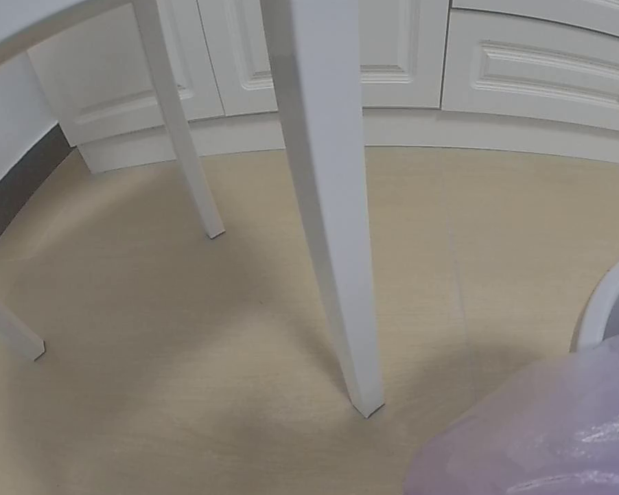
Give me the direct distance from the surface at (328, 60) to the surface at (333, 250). Around 3.4 in.
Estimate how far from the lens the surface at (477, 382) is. Around 12.6 in.
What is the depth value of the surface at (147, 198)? Around 28.0 in.
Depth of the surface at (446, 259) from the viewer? Around 18.0 in.
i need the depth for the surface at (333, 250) Around 6.9 in.
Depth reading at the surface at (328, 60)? Around 4.7 in.
